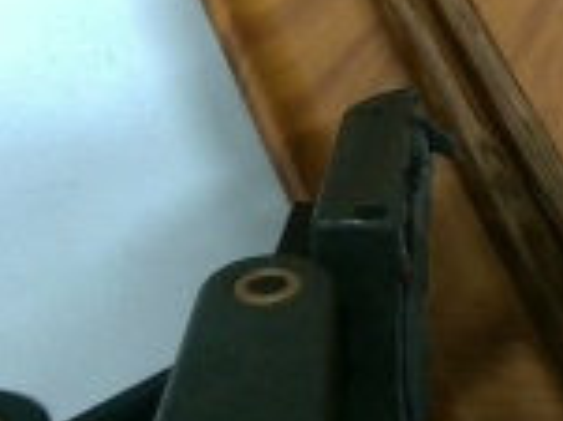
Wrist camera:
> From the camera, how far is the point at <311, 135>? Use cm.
11.6 cm
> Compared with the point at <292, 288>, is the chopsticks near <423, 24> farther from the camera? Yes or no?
Yes
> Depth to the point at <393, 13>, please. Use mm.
119 mm
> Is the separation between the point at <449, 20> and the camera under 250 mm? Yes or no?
Yes
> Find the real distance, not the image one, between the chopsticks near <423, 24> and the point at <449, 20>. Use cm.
0.4 cm
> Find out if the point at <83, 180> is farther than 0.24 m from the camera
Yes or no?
No
